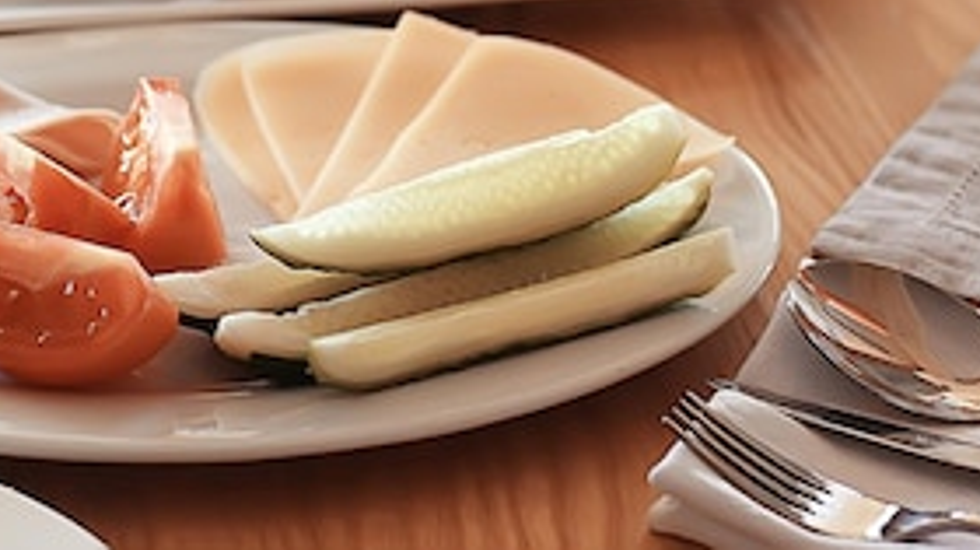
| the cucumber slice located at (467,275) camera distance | 108.1 cm |
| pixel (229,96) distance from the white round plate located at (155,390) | 11.9 cm |
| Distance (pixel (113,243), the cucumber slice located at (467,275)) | 8.0 cm |
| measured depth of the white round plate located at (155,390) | 107.4 cm |
